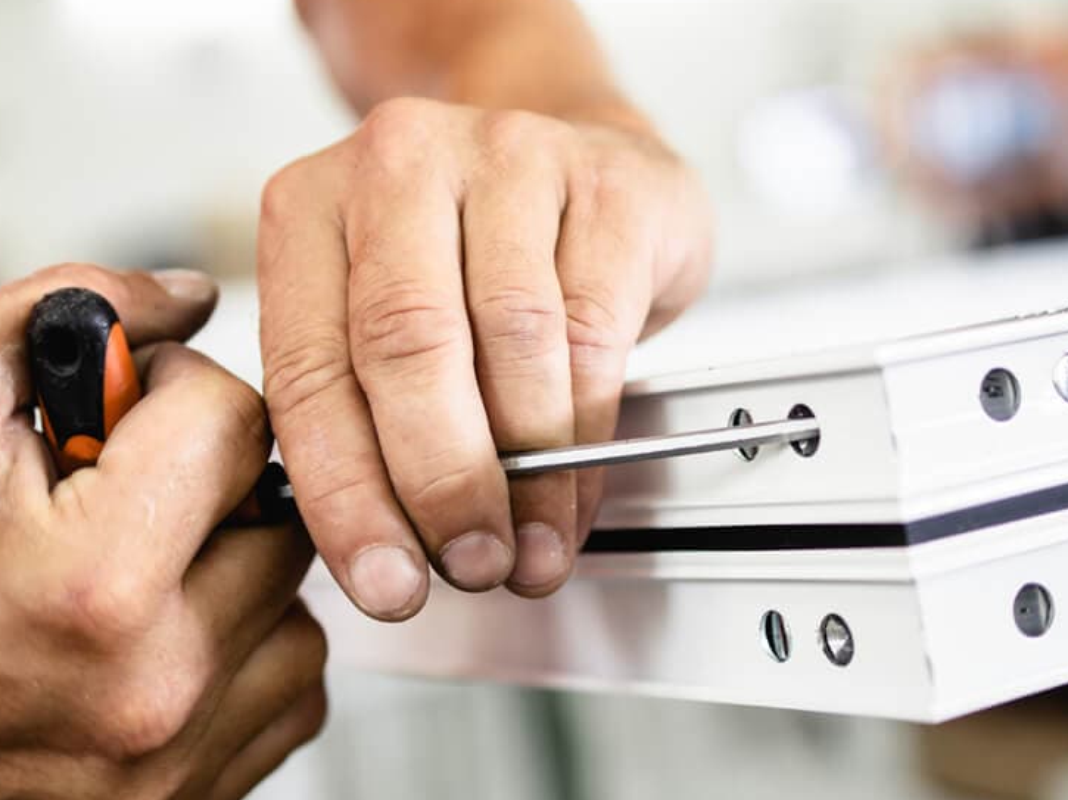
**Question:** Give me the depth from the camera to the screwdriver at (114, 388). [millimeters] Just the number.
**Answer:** 427

